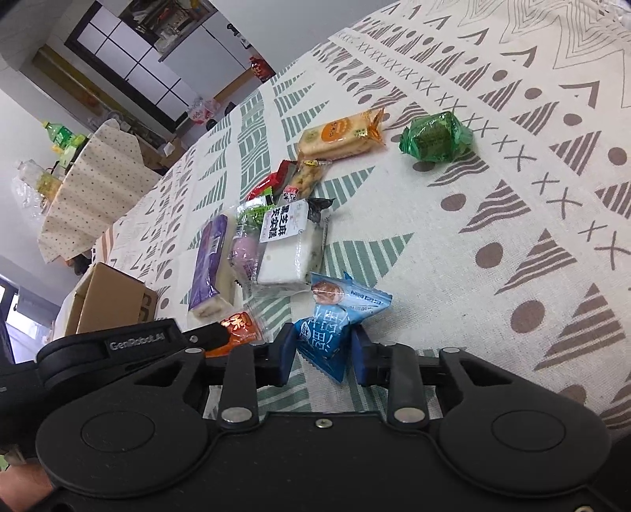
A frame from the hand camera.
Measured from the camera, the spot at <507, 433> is 4.4 centimeters away.
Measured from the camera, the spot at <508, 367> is 10.8 centimeters away.
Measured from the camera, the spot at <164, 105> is 261.8 centimeters away.
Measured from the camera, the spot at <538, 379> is 9.5 centimeters away.
